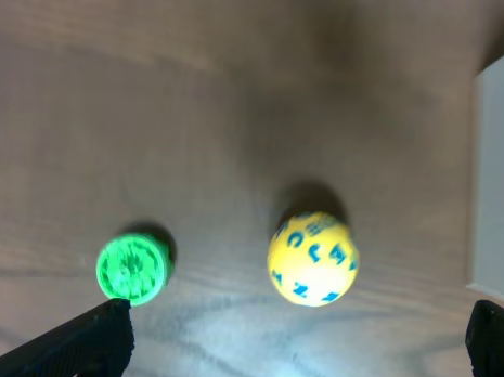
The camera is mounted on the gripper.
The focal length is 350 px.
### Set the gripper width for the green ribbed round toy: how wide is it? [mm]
53

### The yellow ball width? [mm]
62

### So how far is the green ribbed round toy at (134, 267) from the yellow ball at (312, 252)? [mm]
134

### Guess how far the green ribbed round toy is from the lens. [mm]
260

